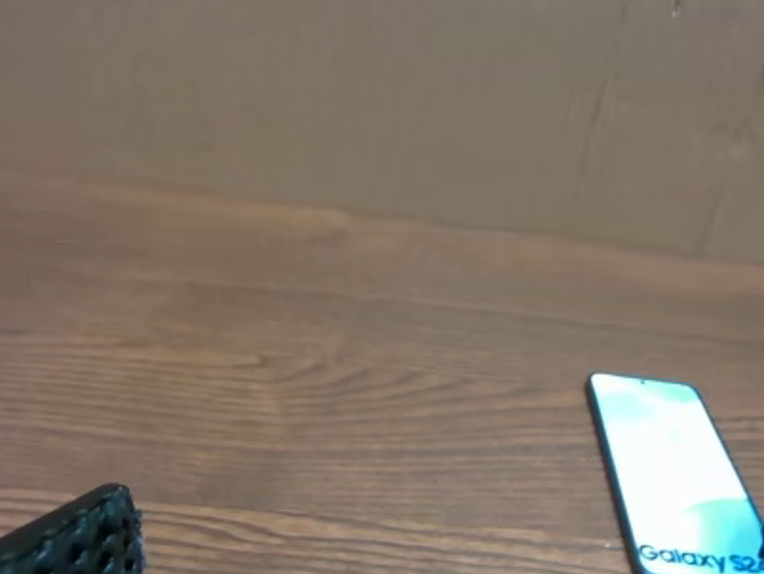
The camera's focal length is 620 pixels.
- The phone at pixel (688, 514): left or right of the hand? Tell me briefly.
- I'm going with right.
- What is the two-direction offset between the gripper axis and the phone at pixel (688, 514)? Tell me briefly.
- Go 13.1 centimetres right and 17.0 centimetres down.
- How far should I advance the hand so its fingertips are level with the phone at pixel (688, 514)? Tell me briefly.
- About 16.9 centimetres.
